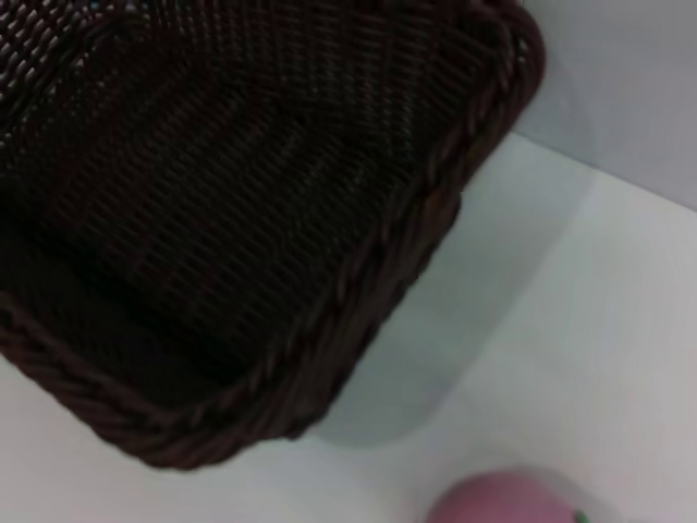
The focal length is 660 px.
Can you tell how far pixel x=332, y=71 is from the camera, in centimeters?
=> 31.6 centimeters.
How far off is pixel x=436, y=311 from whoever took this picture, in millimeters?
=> 300 millimeters.
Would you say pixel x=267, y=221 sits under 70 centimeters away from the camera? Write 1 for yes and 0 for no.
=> 1
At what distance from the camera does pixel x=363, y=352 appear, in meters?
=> 0.294 meters.
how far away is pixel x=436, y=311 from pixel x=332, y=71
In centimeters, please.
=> 12.4 centimeters.
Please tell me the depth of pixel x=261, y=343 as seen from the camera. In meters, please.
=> 0.298 meters.
